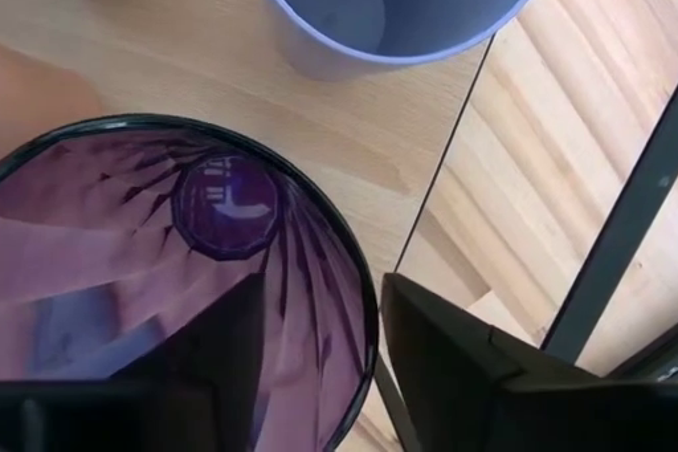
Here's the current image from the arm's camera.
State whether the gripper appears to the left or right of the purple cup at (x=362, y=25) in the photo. left
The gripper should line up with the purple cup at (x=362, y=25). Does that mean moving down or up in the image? up
